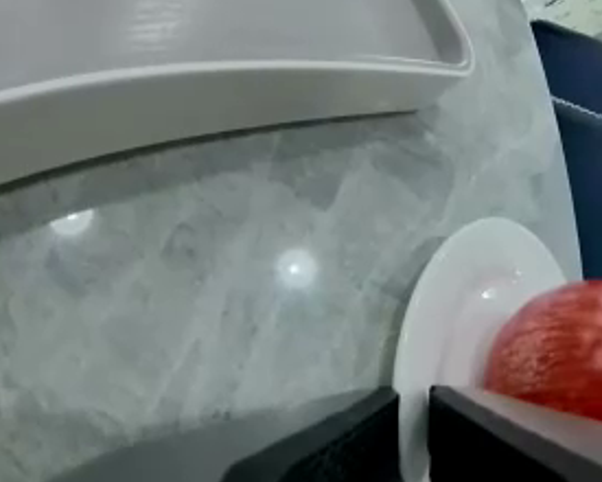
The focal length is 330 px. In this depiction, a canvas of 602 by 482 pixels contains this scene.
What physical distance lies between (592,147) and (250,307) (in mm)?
421

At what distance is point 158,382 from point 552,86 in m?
0.79

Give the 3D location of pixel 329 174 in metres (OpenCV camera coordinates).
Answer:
(0.010, -0.025, 0.123)

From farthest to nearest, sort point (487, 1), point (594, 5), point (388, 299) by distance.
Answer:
point (594, 5)
point (487, 1)
point (388, 299)

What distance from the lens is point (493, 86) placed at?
207 mm

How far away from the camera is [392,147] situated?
140 millimetres

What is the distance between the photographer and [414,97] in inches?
5.20

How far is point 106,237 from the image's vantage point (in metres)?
0.09

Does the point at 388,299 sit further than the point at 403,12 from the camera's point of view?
No

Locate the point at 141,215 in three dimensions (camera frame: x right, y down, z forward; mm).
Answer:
(-44, -7, 92)

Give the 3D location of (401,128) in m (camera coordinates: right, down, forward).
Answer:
(0.045, -0.054, 0.146)

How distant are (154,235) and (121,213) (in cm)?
1.0

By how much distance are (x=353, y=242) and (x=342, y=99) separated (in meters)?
0.05

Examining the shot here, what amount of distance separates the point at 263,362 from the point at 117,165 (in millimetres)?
68

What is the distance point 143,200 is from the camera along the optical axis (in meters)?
0.09

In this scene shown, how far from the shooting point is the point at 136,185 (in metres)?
0.09

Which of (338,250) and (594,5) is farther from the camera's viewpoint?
(594,5)

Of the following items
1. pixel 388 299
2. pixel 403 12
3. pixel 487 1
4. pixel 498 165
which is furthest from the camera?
pixel 487 1

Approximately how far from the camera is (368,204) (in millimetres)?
127

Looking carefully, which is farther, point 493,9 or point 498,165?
point 493,9

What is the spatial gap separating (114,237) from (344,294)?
0.07m

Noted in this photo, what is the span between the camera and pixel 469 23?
21.7 centimetres

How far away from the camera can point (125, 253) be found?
0.09 meters
